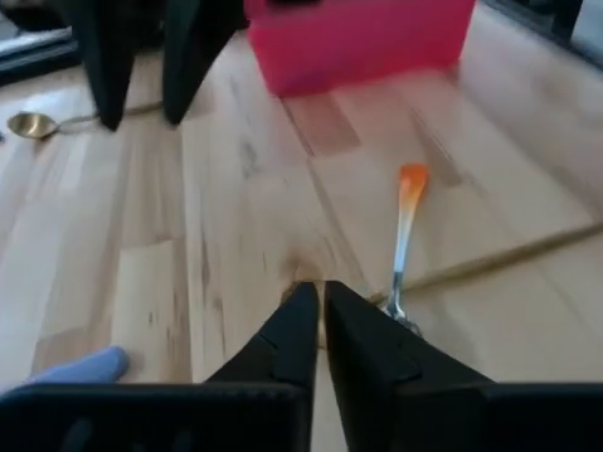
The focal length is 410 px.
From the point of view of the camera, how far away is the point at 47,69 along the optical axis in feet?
1.603

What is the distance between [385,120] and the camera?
310 mm

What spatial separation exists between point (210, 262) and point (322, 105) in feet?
0.562

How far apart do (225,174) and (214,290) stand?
0.102 m

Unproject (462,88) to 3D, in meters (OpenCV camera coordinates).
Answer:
(0.125, -0.107, 0.322)

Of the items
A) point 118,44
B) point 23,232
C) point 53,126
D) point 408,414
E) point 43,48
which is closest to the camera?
point 408,414

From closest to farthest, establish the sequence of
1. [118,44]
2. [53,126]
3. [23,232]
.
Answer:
1. [118,44]
2. [23,232]
3. [53,126]

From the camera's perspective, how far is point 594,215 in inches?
8.67

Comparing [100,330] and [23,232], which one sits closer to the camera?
[100,330]

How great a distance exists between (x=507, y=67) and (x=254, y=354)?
1.153 feet

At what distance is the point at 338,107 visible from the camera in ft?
1.088

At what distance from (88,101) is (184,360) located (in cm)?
33.8

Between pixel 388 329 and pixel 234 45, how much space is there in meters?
0.445

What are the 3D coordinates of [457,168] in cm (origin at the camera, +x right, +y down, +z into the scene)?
(9.8, -3.7, 26.2)

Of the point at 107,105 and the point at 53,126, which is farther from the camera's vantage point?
the point at 53,126

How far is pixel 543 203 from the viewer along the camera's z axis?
23.2cm

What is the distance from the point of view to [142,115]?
37.7 cm

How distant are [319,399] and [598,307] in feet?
0.432

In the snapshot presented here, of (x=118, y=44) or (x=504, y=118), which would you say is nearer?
(x=118, y=44)

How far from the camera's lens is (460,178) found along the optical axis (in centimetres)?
25.5

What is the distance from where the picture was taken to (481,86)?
32.1 centimetres

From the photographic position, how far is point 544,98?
0.974ft

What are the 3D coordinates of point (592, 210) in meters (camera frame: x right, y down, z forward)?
(0.156, -0.008, 0.223)
